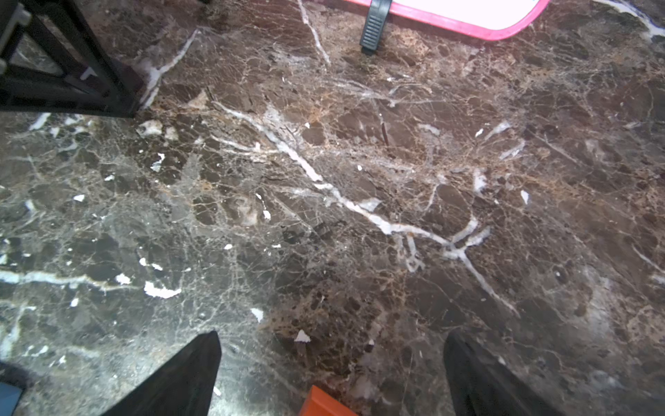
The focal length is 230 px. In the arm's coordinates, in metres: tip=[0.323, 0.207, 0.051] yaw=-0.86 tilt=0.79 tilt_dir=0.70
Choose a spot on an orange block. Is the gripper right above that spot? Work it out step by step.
Orange block: pixel (323, 404)
Spot straight below the gripper: (329, 331)
Gap right in the picture ≈ -0.003 m
Gap up in the picture ≈ -0.029 m
Picture right, in the arm's axes = (cos(yaw), sin(yaw)) = (cos(-0.86), sin(-0.86)) = (0.652, -0.758)
Picture up, in the arm's axes = (-sin(yaw), cos(yaw)) = (0.758, 0.652)
Move = gap right · picture right + gap up · picture up = -0.003 · (0.652, -0.758) + (-0.029) · (0.758, 0.652) = (-0.024, -0.017) m
New position = tip + move = (0.323, 0.207) + (-0.024, -0.017) = (0.299, 0.190) m
Length of the move = √((-0.024)² + (-0.017)²) = 0.029 m
Lined up (within 0.02 m)? 0.029 ≥ 0.02, so no
